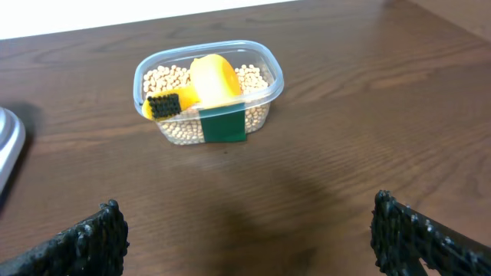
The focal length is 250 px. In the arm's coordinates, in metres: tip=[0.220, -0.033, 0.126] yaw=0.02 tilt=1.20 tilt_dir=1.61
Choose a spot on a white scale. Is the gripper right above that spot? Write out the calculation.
White scale: pixel (12, 131)
Going straight down, the gripper lands: below the image
Error right in the image ≈ -0.276 m
Error up in the image ≈ 0.162 m
Image right, in the arm's axes = (cos(yaw), sin(yaw)) = (cos(0.02), sin(0.02)) = (1.000, 0.020)
Image up, in the arm's axes = (-sin(yaw), cos(yaw)) = (-0.020, 1.000)
Move = error right * image right + error up * image up = -0.276 * (1.000, 0.020) + 0.162 * (-0.020, 1.000) = (-0.279, 0.156) m
Target = tip + move = (0.220, -0.033) + (-0.279, 0.156) = (-0.059, 0.123) m
Distance to move = sqrt((-0.279)^2 + 0.156^2) = 0.320 m
Lined up (within 0.02 m)? 0.320 >= 0.02, so no
